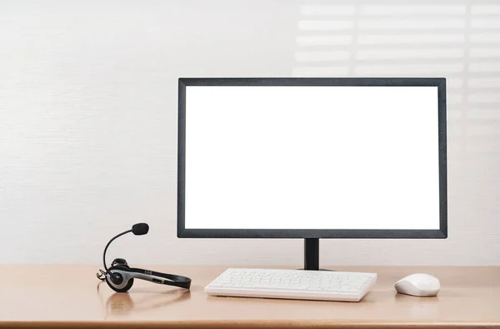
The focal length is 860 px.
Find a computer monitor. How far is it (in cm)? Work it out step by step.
Pixel: (312, 158)
Edges: (180, 160), (445, 158)
Size in the image = sqrt((445 - 180)**2 + (160 - 158)**2) = 265 px
Real size ~ 50.9 cm
Distance from the camera = focal length * real size / size in the image = 860 * 50.9 / 265 = 165.2 cm
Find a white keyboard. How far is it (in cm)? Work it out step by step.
Pixel: (292, 285)
Edges: (208, 285), (372, 285)
Size in the image = 372 - 208 = 164 px
Real size ~ 29.0 cm
Distance from the camera = focal length * real size / size in the image = 860 * 29.0 / 164 = 152.1 cm
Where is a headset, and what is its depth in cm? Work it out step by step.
Pixel: (128, 273)
Edges: (102, 261), (190, 282)
Size in the image = sqrt((190 - 102)**2 + (282 - 261)**2) = 90 px
Real size ~ 16.4 cm
Distance from the camera = focal length * real size / size in the image = 860 * 16.4 / 90 = 156.7 cm
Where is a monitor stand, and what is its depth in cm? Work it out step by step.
Pixel: (312, 255)
Edges: (311, 238), (312, 270)
Size in the image = sqrt((312 - 311)**2 + (270 - 238)**2) = 32 px
Real size ~ 6.2 cm
Distance from the camera = focal length * real size / size in the image = 860 * 6.2 / 32 = 166.6 cm
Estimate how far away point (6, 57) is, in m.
1.994
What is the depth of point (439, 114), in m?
1.653
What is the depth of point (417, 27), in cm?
197.0
